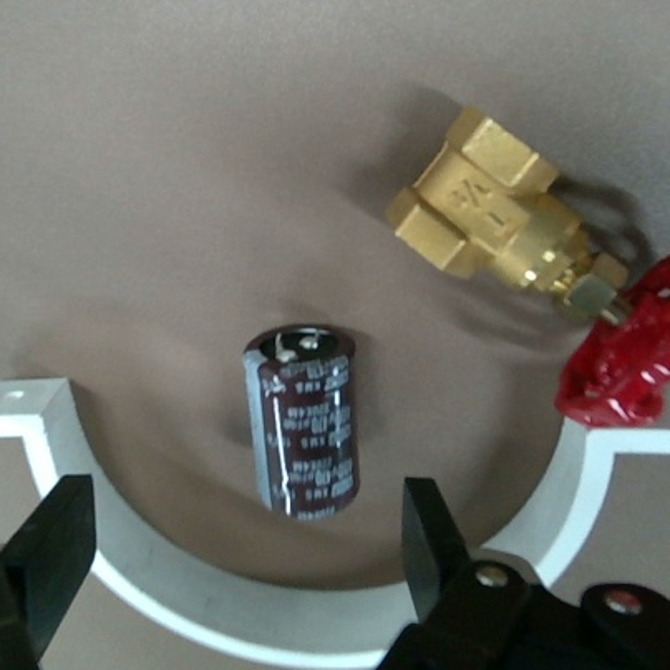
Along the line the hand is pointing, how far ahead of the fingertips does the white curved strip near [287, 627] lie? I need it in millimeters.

38 millimeters

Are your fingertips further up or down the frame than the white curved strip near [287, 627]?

up

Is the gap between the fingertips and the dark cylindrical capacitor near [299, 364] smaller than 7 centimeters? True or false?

true

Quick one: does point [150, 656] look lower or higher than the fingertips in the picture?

lower

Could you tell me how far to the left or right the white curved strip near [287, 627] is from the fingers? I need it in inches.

0.4 inches to the right

